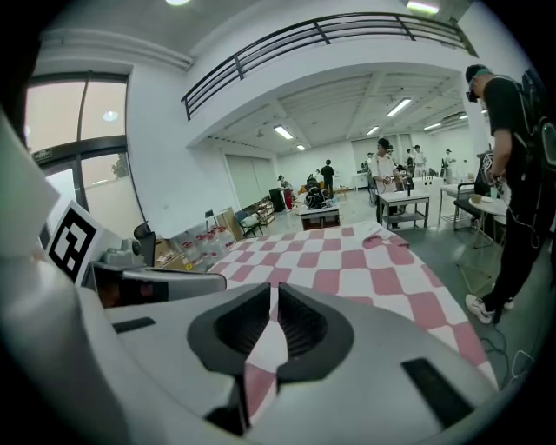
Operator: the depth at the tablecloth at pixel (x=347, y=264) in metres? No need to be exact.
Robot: 0.3
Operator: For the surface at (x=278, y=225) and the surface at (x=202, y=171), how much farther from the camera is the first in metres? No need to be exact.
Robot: 1.4
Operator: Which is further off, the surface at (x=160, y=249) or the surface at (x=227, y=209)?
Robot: surface at (x=227, y=209)
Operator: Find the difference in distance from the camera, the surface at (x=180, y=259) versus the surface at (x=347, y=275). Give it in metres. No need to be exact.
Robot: 1.2
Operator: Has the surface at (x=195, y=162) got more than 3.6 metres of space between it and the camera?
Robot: No.
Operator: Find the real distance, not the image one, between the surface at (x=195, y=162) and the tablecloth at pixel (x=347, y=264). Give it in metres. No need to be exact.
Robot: 3.4
